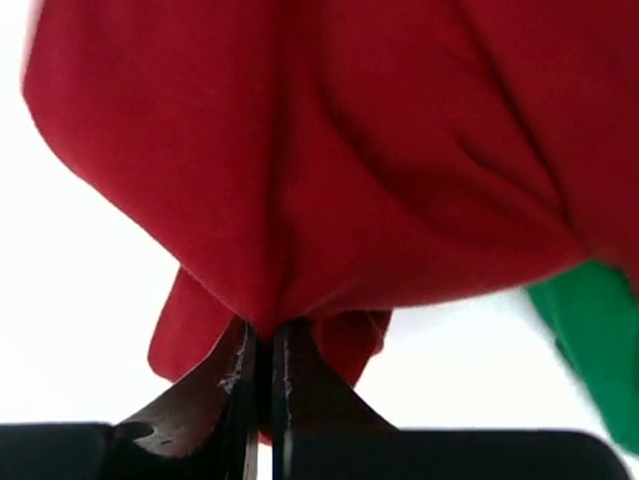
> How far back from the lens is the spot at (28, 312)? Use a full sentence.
From the lens, the spot at (28, 312) is about 28.8 cm away.
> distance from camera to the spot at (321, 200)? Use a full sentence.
The distance from the camera to the spot at (321, 200) is 16.0 cm.
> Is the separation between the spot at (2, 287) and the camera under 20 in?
Yes.
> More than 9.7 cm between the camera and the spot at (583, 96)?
Yes.
